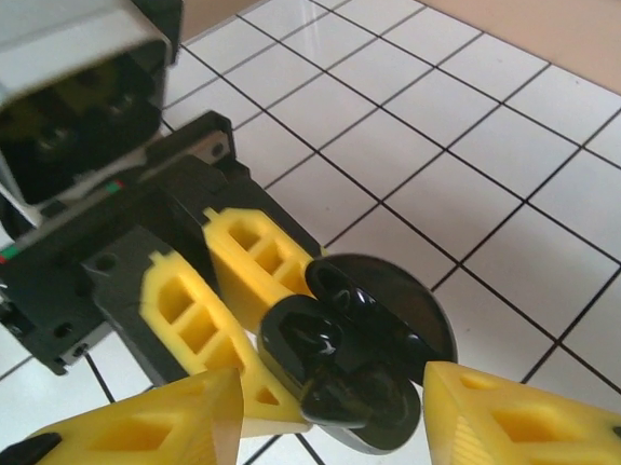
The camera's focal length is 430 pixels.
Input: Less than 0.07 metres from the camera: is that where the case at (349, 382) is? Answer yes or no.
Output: No.
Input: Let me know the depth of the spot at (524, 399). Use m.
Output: About 0.070 metres.
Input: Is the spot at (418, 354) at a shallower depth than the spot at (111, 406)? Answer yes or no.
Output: No.
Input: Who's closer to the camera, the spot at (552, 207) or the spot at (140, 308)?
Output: The spot at (140, 308) is the nearer one.
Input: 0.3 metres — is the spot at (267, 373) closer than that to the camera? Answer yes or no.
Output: Yes.
